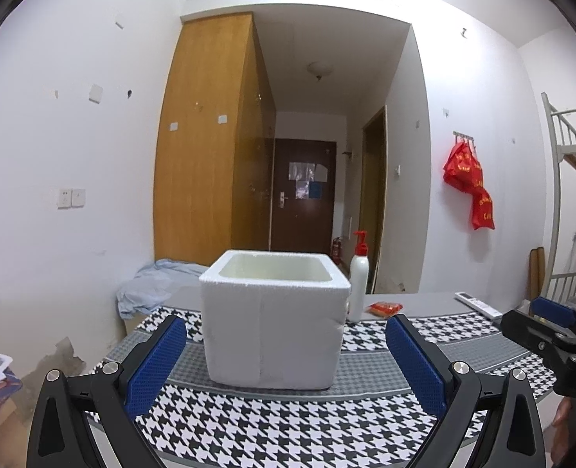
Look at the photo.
Find the distance between the surface at (446,209) and the camera. [centimetres]
Answer: roughly 133.8 cm
Is it the case that the surface at (96,135) is closer to the camera than the surface at (362,159)? True or false?
Answer: true
What's the depth of the surface at (297,291) in this frame in centimetres?
Answer: roughly 26.1 cm
the surface at (384,221) or the surface at (275,303) nearer to camera
Answer: the surface at (275,303)
Along the viewing direction, how far away is the surface at (415,386) in centimetres?
Answer: roughly 7.2 cm
Estimate the true distance between the surface at (275,303) and the surface at (297,291). [centimetres]
Answer: roughly 2.8 cm
